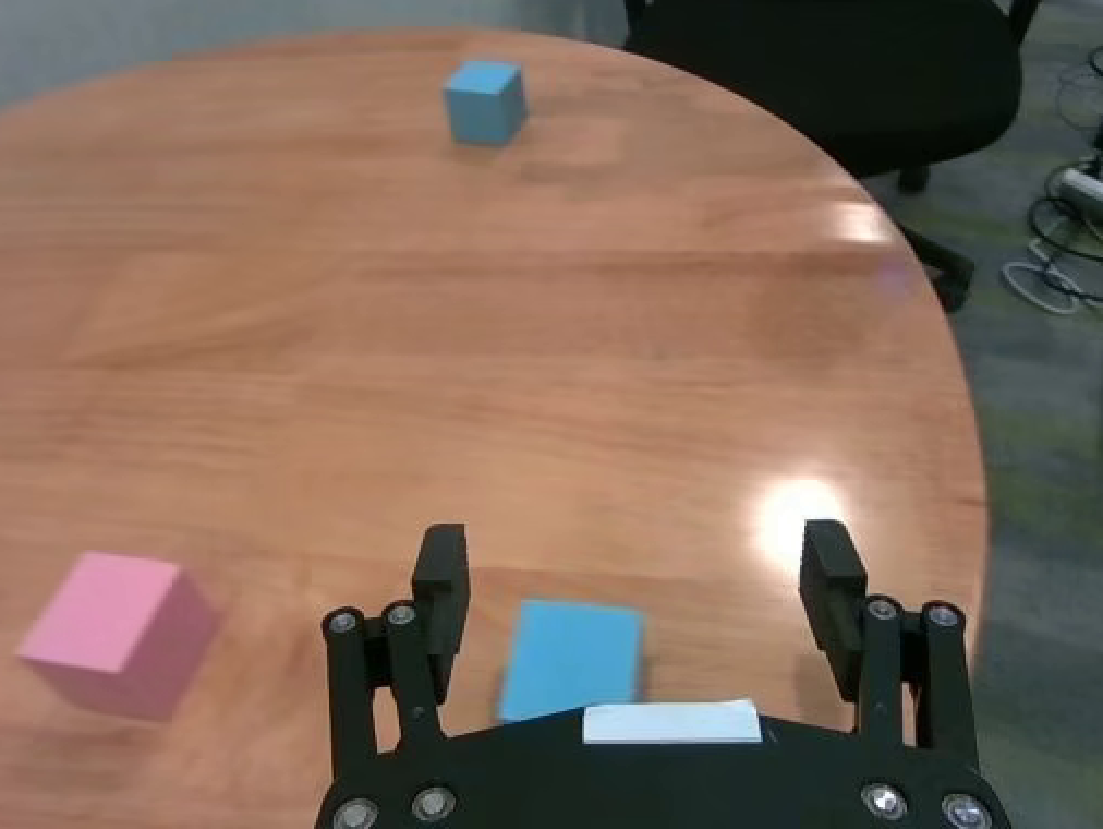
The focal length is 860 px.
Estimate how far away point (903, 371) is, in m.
0.297
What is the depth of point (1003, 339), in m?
1.368
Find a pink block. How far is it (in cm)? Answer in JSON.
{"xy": [118, 642], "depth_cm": 21.1}
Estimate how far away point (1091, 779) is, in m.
0.888
